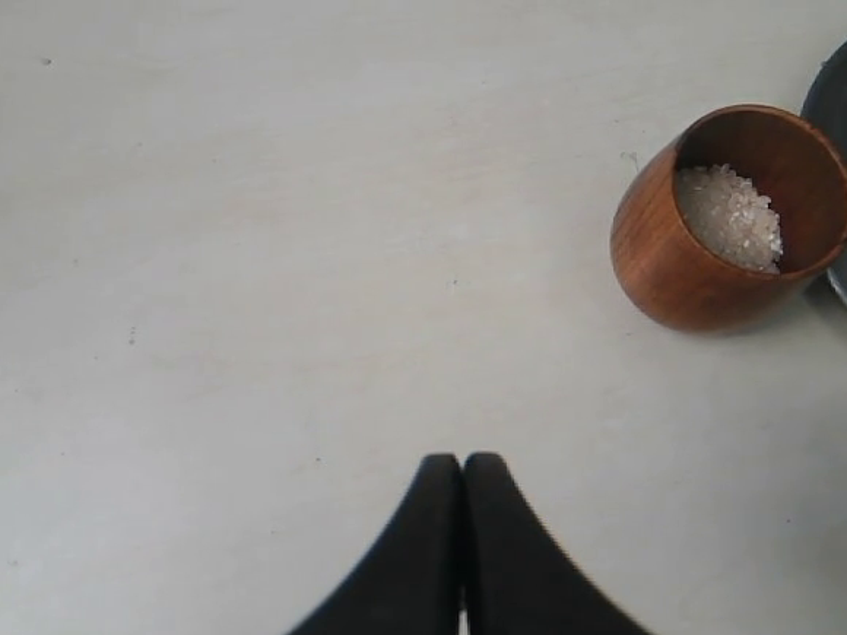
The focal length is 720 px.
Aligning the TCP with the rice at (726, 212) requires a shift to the right.
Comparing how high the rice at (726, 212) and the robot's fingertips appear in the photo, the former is higher.
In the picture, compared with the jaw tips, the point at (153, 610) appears lower.
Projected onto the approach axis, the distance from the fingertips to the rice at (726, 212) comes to 0.18 m.
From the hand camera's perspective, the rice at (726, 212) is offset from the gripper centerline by 0.01 m up.
